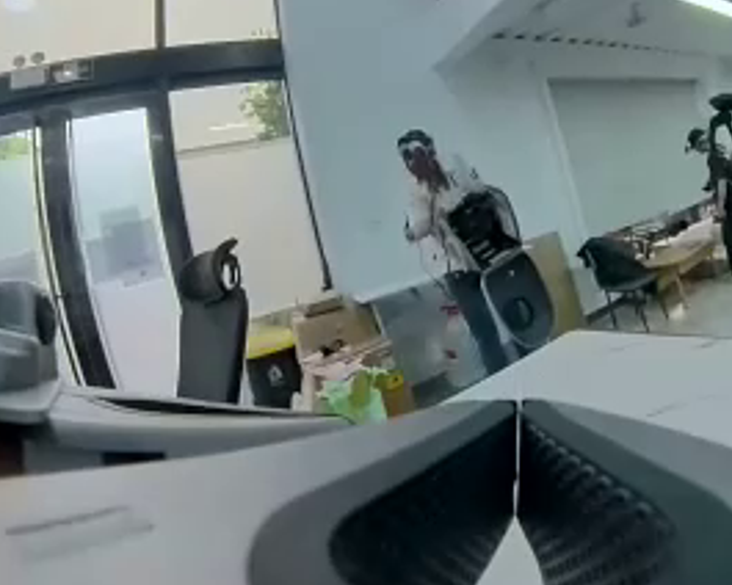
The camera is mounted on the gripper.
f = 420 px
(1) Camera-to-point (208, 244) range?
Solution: 3.07 meters
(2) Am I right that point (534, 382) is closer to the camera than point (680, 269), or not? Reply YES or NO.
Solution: YES
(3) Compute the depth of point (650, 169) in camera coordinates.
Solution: 3.76 meters
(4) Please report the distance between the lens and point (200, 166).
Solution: 3.03 meters
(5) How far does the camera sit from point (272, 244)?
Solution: 3.16 meters
